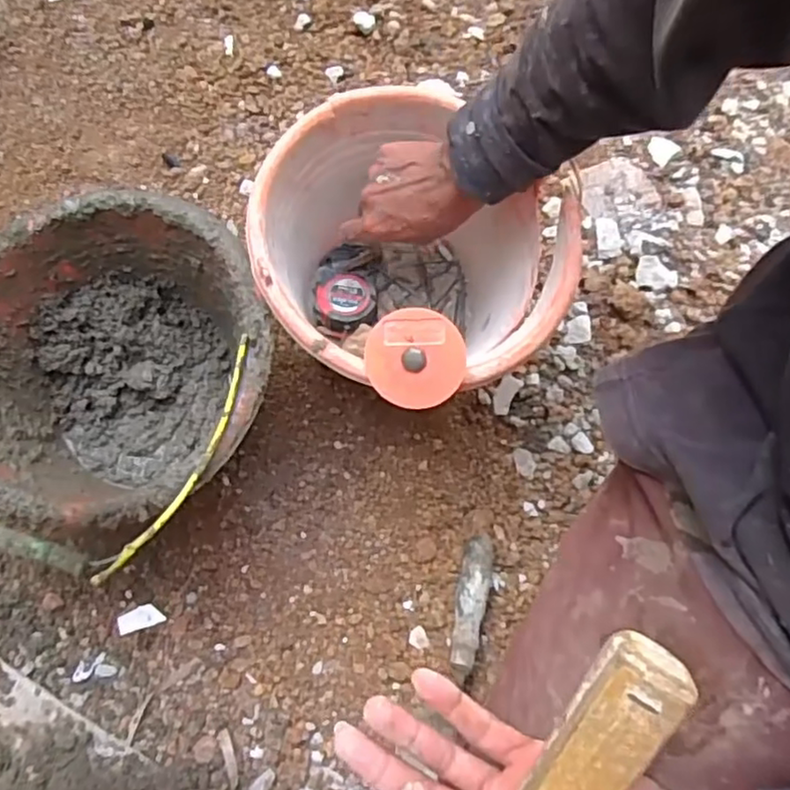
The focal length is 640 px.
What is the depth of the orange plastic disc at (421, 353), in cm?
50.9
